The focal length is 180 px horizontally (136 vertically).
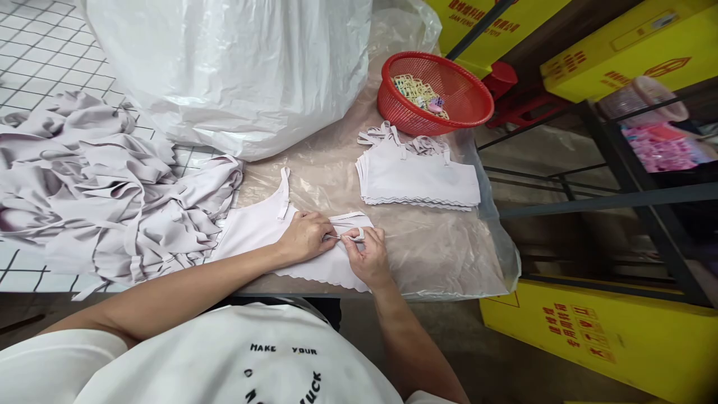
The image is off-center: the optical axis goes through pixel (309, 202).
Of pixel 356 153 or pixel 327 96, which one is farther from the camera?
pixel 356 153

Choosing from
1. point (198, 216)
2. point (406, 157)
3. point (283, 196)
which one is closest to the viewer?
point (198, 216)

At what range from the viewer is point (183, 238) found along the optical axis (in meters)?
0.269

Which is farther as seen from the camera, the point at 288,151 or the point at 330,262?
the point at 288,151

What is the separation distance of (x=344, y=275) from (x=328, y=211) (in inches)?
6.25

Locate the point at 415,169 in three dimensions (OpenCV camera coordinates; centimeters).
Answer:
(24.3, -10.1, 41.1)

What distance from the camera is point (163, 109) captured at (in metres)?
0.250

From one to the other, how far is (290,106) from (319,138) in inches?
5.84

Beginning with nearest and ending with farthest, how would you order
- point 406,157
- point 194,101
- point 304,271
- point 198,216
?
point 194,101
point 198,216
point 304,271
point 406,157

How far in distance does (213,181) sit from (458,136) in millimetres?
685

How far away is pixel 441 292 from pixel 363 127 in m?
0.535

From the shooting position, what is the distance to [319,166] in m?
0.395

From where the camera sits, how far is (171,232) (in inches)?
10.09

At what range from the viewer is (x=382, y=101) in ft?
1.533

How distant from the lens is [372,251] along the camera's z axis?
0.289 m

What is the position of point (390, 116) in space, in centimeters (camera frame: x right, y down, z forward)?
(21.3, -30.2, 47.3)

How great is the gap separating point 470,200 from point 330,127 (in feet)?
1.349

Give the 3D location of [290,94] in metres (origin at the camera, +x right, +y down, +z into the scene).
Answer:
(-0.028, -0.204, 0.252)

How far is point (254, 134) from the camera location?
0.284 m

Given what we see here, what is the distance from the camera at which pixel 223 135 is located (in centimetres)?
28.1

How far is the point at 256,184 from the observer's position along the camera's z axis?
35.2cm

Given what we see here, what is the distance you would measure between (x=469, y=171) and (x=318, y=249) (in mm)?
466

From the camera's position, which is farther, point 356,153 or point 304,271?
point 356,153
